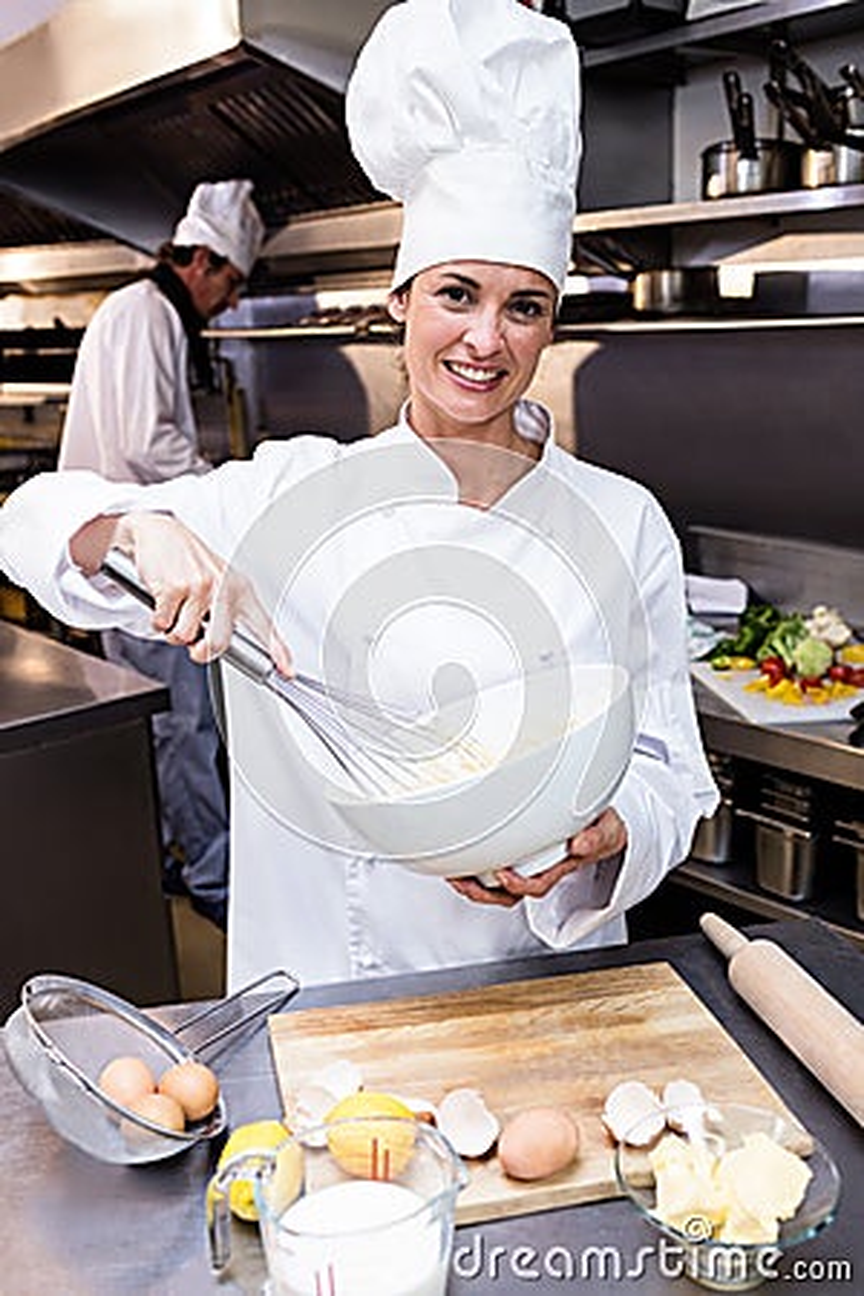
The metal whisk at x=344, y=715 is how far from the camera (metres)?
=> Somewhere near 1.82 metres.
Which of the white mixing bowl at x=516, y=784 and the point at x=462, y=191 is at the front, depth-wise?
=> The white mixing bowl at x=516, y=784, I think.
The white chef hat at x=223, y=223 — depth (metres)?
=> Maybe 4.38 metres.
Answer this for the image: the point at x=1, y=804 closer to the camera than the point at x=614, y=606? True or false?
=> False
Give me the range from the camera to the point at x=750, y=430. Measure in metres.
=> I'd estimate 3.58 metres.
